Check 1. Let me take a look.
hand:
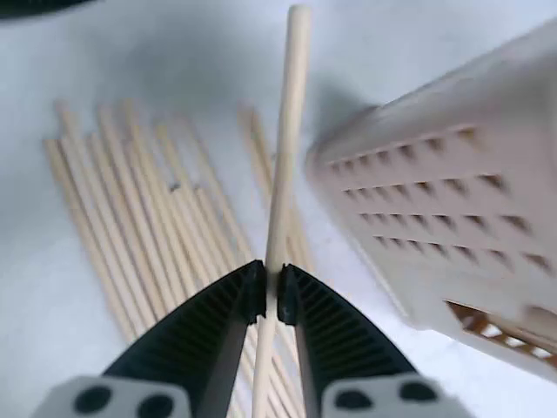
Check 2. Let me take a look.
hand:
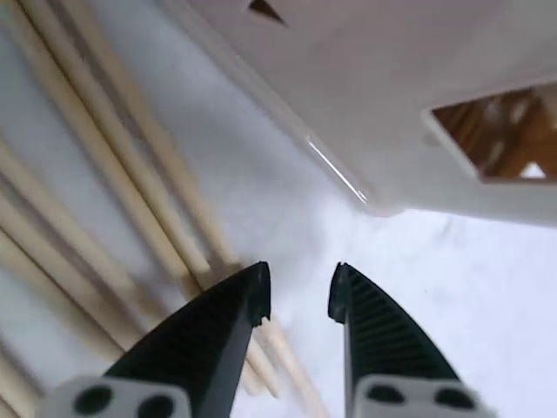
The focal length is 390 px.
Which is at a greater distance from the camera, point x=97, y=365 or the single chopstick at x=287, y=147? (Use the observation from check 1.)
Point x=97, y=365
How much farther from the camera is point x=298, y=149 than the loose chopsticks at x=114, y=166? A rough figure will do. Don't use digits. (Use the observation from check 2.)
Three centimetres
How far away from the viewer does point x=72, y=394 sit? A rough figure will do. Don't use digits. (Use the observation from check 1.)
Seven centimetres
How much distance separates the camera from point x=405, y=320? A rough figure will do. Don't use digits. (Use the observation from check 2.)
Ten centimetres
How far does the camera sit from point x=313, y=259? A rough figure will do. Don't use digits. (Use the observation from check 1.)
Twenty-four centimetres
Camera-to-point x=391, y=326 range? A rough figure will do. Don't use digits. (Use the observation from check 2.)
Ten centimetres
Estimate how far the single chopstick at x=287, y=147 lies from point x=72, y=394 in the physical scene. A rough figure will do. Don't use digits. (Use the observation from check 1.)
Eight centimetres
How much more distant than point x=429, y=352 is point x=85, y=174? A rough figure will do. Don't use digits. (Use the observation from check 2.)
Three centimetres
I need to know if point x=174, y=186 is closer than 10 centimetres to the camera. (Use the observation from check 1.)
No
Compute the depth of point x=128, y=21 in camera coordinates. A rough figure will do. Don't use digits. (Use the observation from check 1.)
Twenty centimetres
